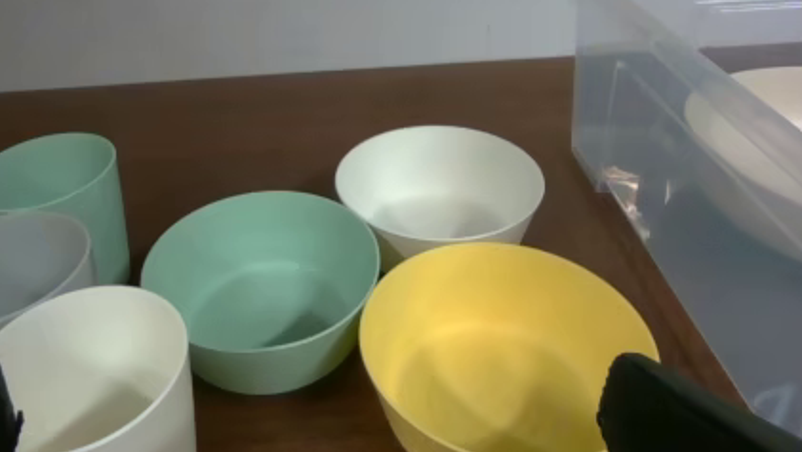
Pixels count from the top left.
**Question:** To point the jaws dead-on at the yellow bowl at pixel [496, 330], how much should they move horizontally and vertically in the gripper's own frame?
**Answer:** Right 9.3 centimeters and down 13.9 centimeters

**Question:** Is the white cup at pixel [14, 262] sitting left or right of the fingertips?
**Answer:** Left

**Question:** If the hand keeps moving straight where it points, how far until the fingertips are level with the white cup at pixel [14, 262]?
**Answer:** 17.8 centimeters

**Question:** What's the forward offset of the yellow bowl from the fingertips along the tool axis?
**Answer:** 17.6 centimeters

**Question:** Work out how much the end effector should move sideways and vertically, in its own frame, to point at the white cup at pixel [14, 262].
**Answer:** Left 14.6 centimeters and down 9.9 centimeters

